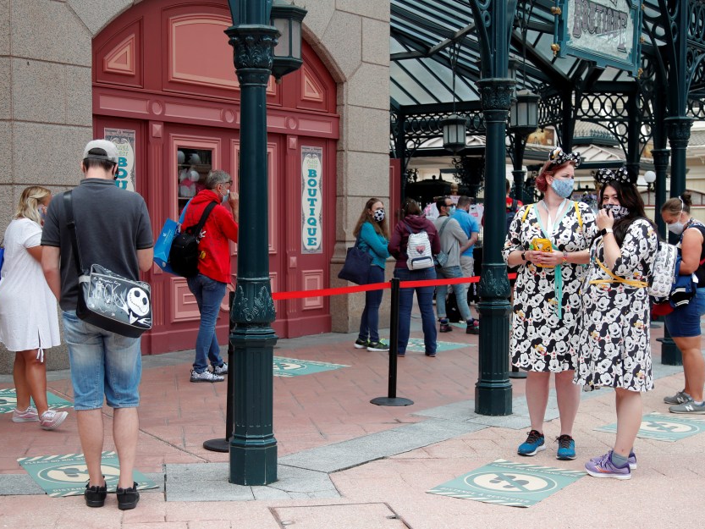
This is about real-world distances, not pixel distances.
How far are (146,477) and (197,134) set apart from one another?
5.60 m

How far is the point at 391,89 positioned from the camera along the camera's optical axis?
19378 mm

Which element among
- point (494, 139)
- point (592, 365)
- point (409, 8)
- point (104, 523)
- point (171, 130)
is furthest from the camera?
point (409, 8)

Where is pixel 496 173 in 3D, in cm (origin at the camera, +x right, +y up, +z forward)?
(111, 71, 734)

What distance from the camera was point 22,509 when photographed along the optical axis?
15.4 feet

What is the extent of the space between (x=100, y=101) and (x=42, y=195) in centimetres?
293

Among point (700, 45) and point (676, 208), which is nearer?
point (676, 208)

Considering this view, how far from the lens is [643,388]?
18.1 feet

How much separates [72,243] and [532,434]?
120 inches

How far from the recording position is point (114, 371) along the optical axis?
4.82 metres

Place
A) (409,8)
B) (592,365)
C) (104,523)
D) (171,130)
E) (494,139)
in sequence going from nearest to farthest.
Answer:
(104,523), (592,365), (494,139), (171,130), (409,8)

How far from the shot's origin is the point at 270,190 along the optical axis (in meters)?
11.1

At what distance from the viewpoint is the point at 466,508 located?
4.88 m

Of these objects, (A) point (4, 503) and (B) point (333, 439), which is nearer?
(A) point (4, 503)

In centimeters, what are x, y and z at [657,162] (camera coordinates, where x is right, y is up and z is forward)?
(485, 163, 1506)

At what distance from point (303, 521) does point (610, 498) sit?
1.70 m

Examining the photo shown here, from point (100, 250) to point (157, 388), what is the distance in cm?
358

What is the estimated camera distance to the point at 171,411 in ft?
23.5

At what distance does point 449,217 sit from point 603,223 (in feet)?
22.7

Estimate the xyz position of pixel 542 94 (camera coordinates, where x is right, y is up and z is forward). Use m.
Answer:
(3.42, 3.07, 17.12)

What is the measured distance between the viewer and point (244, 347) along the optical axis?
526 cm

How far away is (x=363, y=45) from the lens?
469 inches
